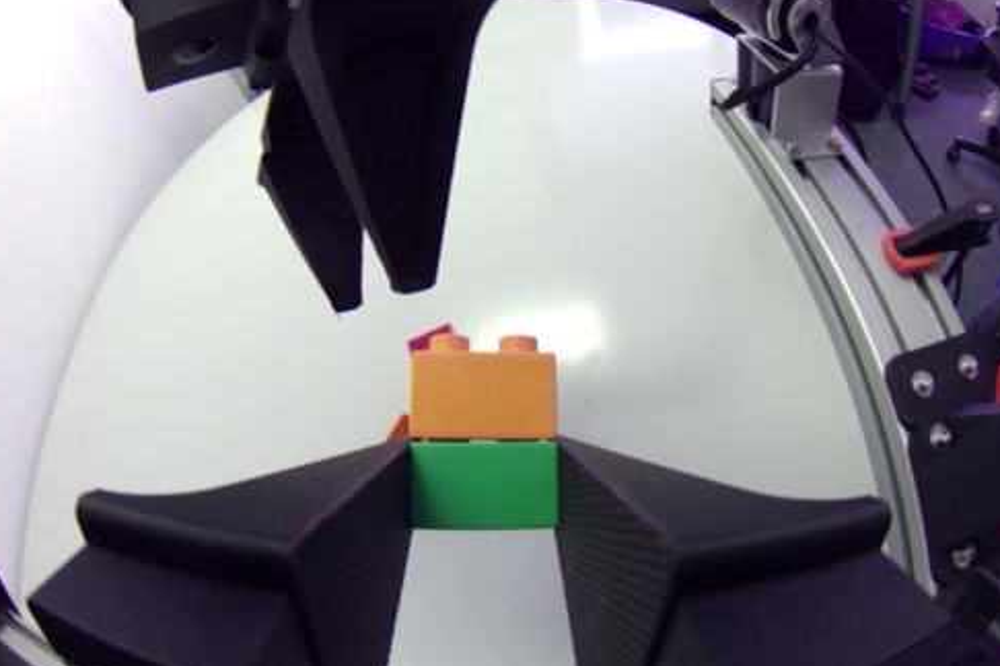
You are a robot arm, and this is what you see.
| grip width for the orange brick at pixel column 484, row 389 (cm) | 2 |
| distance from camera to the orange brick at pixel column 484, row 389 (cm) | 10 |
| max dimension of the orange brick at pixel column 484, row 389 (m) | 0.03 |
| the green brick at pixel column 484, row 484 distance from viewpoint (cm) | 10 |
